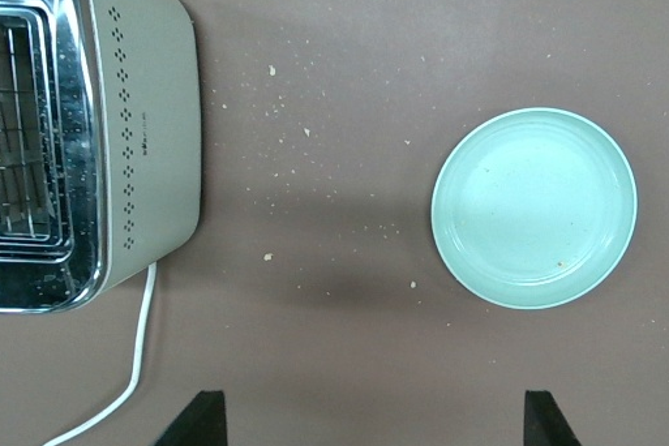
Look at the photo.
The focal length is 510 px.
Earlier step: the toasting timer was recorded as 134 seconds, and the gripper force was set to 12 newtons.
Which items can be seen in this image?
Toaster, white cord, plate, crumbs and gripper fingers.
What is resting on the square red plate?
The plate is round and light green rather than square and red, and it holds only a few crumbs.
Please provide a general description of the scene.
A pale toaster with a shiny metal top stands at the left of a brownish surface, with a white cord extending from it. A round, light green plate lies to the right, and crumbs are scattered across the surface between them. Two dark gripper fingers are visible at the bottom edge.
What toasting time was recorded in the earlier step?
134 seconds.
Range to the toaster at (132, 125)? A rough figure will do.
0.35 metres
